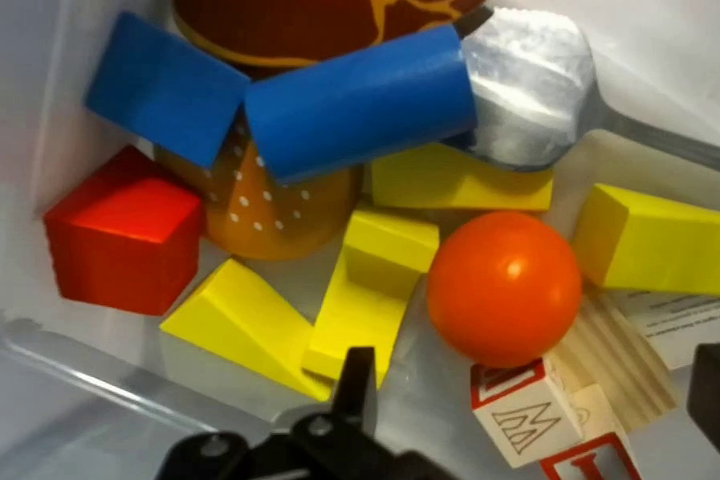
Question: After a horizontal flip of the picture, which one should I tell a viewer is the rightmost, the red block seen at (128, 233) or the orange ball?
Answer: the red block

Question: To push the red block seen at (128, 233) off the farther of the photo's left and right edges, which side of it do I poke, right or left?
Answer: left

